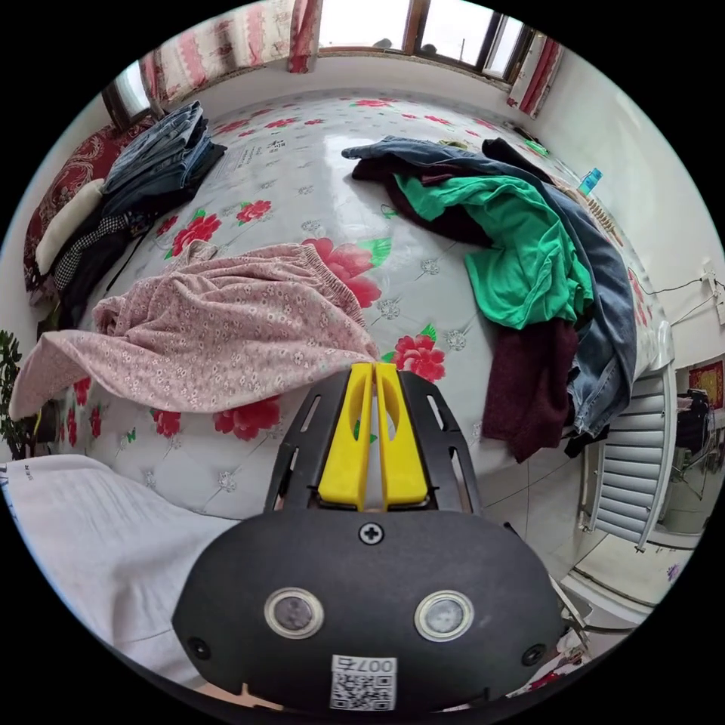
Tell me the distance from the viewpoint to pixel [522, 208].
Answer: 9.7 in.
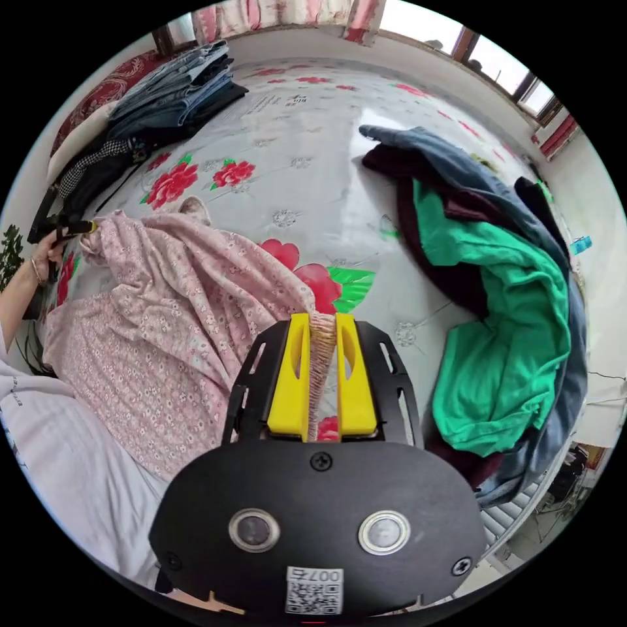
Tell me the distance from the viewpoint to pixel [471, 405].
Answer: 7.6 in.
